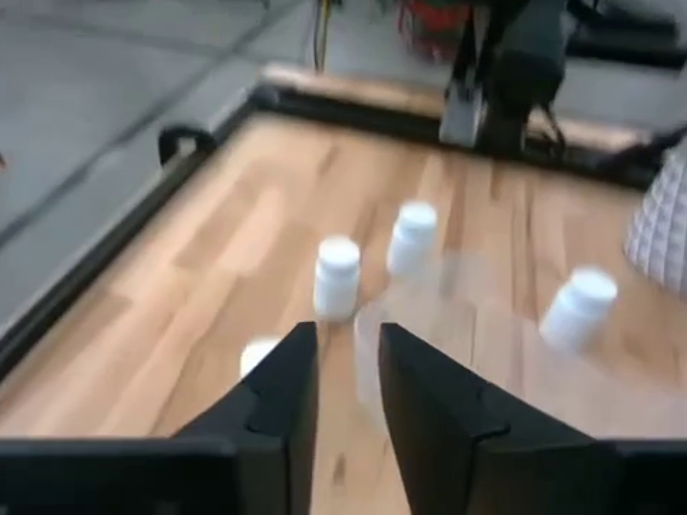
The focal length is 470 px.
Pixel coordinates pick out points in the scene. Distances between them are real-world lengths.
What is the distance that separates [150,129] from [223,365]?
2717mm

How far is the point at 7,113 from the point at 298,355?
3.49 m

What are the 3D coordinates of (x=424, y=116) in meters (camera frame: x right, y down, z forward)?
(0.129, -0.227, 0.762)

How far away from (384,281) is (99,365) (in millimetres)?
287

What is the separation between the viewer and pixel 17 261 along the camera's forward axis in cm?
187.6

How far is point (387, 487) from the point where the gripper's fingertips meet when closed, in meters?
0.28

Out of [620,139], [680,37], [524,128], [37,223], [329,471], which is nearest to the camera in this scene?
[329,471]

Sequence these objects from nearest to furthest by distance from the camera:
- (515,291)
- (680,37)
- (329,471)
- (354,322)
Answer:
(329,471), (354,322), (515,291), (680,37)

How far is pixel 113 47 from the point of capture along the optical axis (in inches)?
141.08

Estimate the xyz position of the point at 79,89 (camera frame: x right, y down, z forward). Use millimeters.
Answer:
(-1813, -1156, 3046)

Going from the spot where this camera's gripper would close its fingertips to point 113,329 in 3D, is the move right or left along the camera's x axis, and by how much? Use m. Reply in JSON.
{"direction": "left", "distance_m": 0.215}

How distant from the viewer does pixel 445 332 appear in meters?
0.44

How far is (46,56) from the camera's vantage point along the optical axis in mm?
3372

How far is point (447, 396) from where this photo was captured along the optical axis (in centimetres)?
7.0

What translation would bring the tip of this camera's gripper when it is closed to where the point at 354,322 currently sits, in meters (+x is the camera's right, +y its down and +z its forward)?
(0.008, 0.043, 0.340)

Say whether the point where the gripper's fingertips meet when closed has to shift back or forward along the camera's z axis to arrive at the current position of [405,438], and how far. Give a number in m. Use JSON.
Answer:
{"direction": "back", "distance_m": 0.025}

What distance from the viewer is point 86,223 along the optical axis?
2.08 metres

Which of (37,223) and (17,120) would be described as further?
(17,120)

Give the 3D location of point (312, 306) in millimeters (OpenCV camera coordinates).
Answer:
(-31, 49, 461)

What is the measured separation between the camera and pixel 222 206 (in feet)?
1.85

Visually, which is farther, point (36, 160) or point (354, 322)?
point (36, 160)

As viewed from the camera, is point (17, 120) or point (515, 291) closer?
point (515, 291)

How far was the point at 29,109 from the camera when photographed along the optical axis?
9.176 feet

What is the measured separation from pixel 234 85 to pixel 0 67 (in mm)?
1717

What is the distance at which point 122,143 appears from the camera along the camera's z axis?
8.562 feet

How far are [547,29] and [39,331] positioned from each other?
63.9 centimetres

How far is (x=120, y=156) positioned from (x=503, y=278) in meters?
2.52
